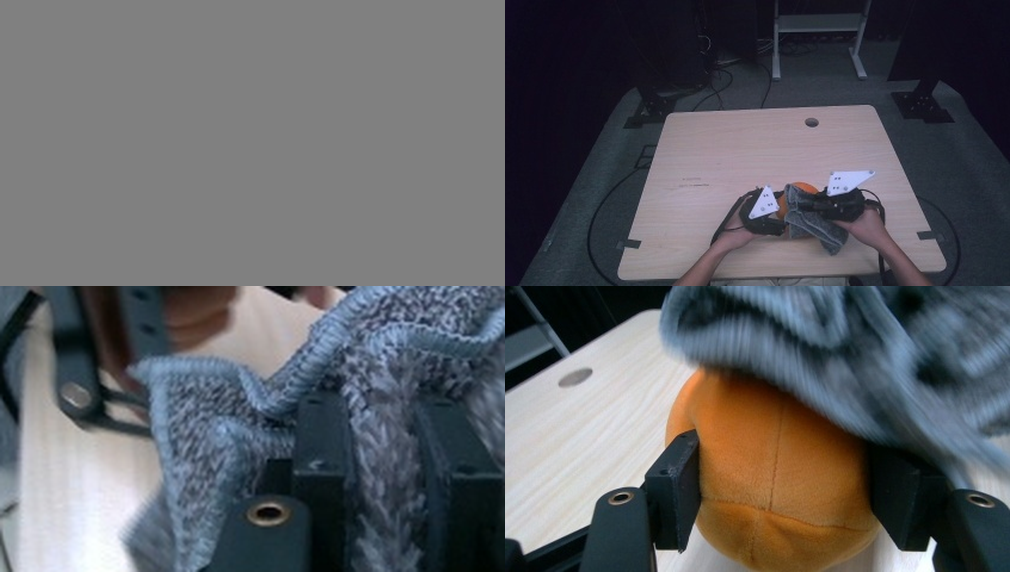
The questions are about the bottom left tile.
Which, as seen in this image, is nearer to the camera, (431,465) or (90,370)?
(431,465)

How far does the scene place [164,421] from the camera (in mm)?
100

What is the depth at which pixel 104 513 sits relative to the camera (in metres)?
0.252

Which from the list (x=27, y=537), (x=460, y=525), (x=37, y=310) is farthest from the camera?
(x=37, y=310)

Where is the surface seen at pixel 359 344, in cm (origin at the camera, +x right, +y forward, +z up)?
(1.8, 8.8, 1.4)

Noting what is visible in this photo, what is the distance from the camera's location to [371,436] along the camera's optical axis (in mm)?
83

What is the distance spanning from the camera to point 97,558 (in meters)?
0.239

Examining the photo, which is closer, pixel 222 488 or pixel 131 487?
pixel 222 488

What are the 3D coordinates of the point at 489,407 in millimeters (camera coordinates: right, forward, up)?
(42, 89, 4)

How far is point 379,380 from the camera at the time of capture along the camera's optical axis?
85 millimetres

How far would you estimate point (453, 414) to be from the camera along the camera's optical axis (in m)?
0.081

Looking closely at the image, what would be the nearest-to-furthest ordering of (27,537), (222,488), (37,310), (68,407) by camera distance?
(222,488)
(68,407)
(27,537)
(37,310)

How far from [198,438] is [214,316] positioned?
121 mm

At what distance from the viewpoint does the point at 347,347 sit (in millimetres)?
88

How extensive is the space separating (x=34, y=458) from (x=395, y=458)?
232 mm

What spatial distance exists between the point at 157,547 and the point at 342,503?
4.7 cm

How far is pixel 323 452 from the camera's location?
0.075 meters

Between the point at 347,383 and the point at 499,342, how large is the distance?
29mm

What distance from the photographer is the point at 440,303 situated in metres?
0.088

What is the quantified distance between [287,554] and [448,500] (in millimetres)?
24

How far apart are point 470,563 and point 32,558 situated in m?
0.212

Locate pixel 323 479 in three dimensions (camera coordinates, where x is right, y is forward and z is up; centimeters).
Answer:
(1.0, 7.1, -0.7)

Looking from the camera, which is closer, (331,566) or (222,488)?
(331,566)
